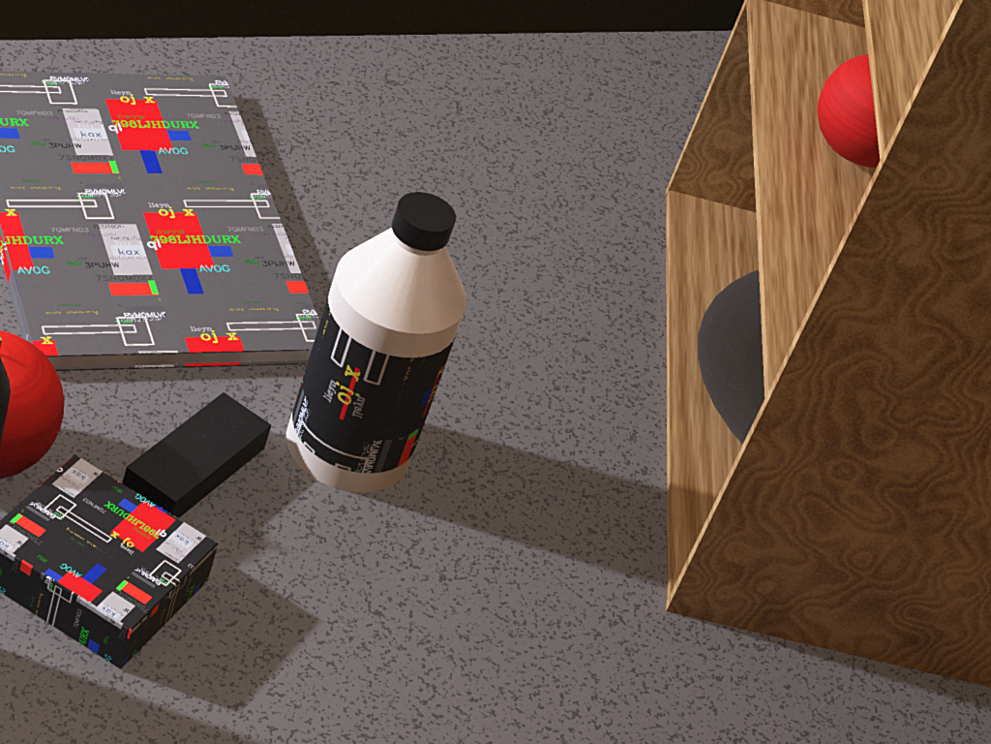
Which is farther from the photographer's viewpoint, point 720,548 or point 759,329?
point 759,329

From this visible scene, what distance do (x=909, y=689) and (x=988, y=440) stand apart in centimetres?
17.0

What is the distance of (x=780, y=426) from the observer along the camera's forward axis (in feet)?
3.961

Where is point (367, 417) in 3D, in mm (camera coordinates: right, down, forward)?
(-66, 23, 1261)

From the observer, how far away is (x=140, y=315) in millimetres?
1335

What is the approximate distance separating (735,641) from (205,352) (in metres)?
0.325

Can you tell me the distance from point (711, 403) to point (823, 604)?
17.7 centimetres

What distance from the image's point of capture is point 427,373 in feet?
4.107

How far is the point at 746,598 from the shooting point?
1.289 metres

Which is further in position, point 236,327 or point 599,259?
point 599,259

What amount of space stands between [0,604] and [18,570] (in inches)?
0.92

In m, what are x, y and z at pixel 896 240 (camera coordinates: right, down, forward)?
(0.185, -0.060, 1.127)

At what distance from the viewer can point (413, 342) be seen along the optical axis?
1.229 metres

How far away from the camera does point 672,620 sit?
129.5 centimetres

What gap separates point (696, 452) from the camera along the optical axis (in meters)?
1.389

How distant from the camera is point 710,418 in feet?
4.641

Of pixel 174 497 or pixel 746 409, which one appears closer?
pixel 174 497
